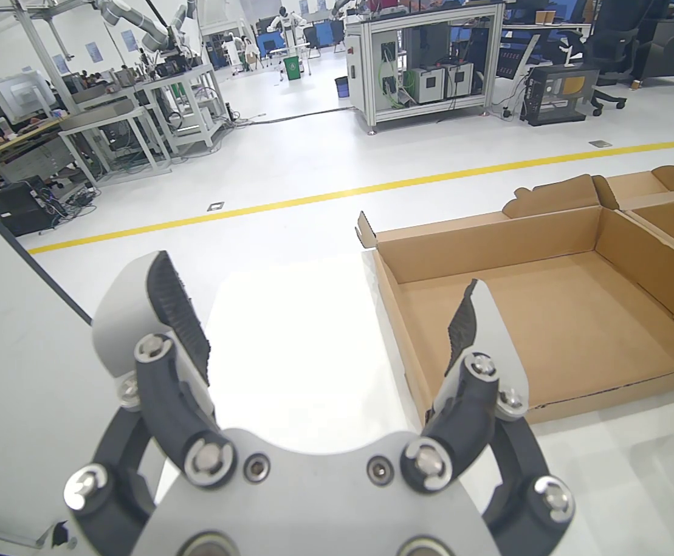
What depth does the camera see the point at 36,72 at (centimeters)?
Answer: ~261.8 cm.
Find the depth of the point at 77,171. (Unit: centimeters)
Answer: ~301.7 cm.
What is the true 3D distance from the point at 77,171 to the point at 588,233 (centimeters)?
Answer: ~442.8 cm.
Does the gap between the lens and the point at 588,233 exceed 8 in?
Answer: Yep.
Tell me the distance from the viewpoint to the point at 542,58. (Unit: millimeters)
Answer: ~2827 mm.
